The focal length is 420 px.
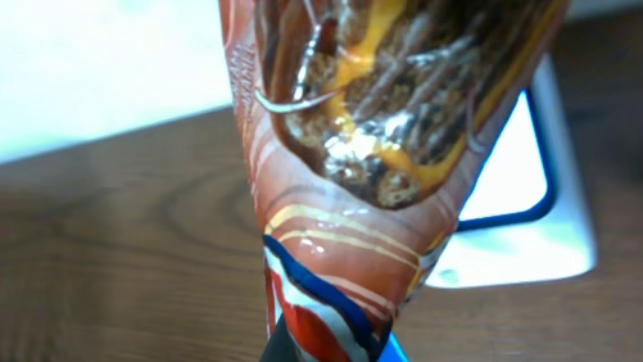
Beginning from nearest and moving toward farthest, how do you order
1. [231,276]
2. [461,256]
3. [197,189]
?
[461,256] < [231,276] < [197,189]

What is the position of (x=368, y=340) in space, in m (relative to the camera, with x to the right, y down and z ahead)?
(0.007, 0.025, 0.066)

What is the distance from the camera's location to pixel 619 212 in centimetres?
22.5

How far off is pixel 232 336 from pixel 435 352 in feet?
0.512

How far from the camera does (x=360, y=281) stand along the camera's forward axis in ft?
0.210

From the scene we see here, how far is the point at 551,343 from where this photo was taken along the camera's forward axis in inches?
8.88

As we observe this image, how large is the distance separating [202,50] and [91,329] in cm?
29.8

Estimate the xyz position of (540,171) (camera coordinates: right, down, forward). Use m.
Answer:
(0.097, -0.004, 0.184)

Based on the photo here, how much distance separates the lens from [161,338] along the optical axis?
0.360 meters

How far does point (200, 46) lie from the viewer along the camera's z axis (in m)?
0.290

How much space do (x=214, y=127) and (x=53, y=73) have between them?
0.449ft

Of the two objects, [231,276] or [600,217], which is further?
[231,276]

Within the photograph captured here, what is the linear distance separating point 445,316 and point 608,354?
0.083 meters

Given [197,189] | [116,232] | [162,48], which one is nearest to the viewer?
[162,48]

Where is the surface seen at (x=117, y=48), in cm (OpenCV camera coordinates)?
(-14.5, -9.5, 29.3)

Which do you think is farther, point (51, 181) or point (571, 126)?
point (51, 181)

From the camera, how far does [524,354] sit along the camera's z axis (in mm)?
230

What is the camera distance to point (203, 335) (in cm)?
33.9

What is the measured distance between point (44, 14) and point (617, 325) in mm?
378

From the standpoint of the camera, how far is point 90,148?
0.490m

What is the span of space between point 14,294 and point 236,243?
13.11 inches

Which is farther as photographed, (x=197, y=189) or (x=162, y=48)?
(x=197, y=189)

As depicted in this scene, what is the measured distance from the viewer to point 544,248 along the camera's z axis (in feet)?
0.605
